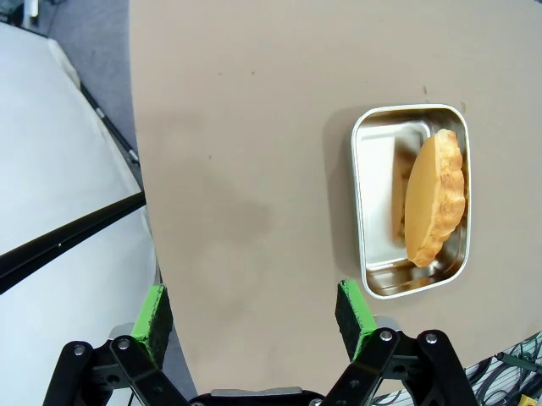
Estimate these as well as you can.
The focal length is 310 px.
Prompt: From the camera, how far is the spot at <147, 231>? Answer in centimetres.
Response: About 106.0 cm

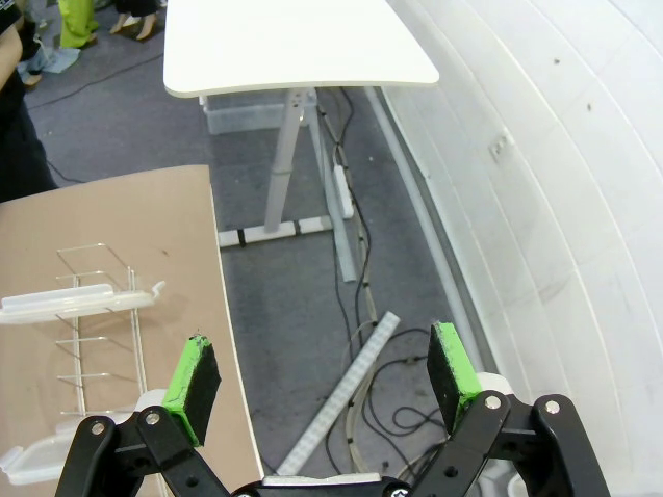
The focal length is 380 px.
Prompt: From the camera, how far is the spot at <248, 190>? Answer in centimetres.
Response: About 165.8 cm

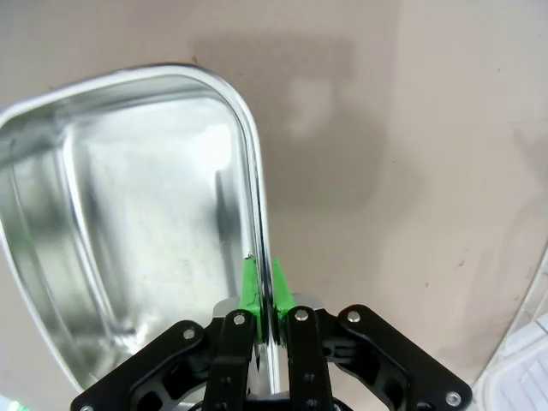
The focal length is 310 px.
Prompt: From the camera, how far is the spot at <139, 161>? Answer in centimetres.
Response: About 14.7 cm

